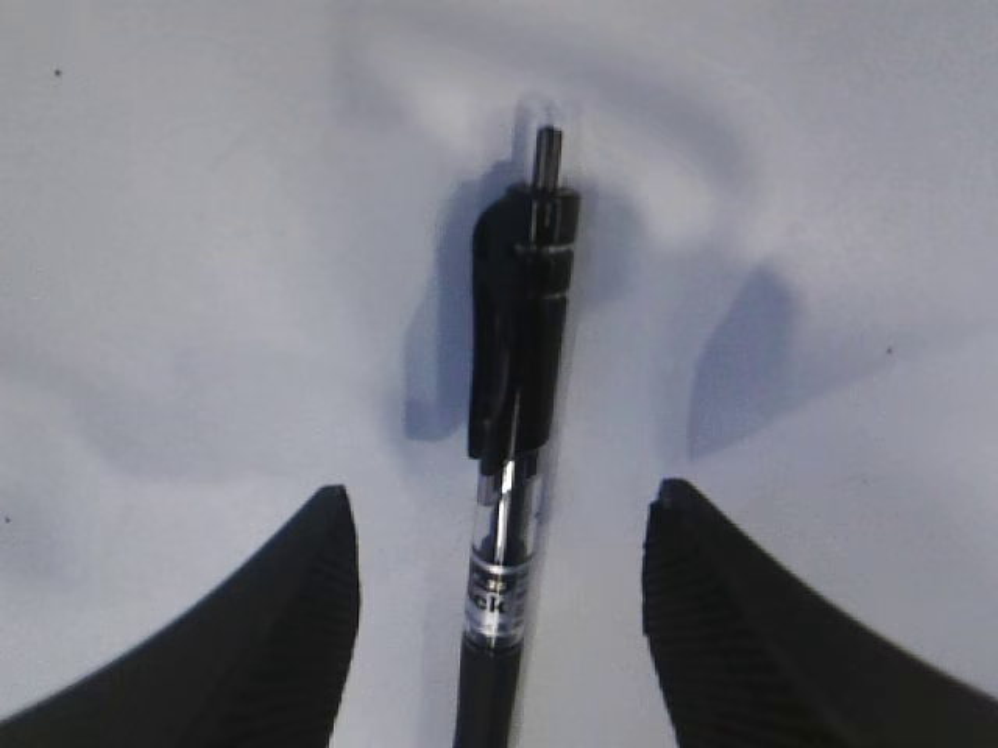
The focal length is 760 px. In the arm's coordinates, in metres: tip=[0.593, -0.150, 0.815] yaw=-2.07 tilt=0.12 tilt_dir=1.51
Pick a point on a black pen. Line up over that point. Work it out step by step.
Black pen: pixel (524, 234)
Going straight down, the gripper lands at: (498, 474)
Offset right in the picture: about 0.003 m
Offset up in the picture: about 0.041 m
Picture right, in the arm's axes = (cos(yaw), sin(yaw)) = (cos(-2.07), sin(-2.07)) = (-0.479, -0.878)
Picture up, in the arm's axes = (-sin(yaw), cos(yaw)) = (0.878, -0.479)
Move = offset right * picture right + offset up * picture up = 0.003 * (-0.479, -0.878) + 0.041 * (0.878, -0.479) = (0.035, -0.022) m
Goal = tip + move = (0.593, -0.150) + (0.035, -0.022) = (0.628, -0.172) m
Length of the move = sqrt(0.035^2 + (-0.022)^2) = 0.041 m
Lined up already (within 0.02 m)? 0.041 >= 0.02, so no
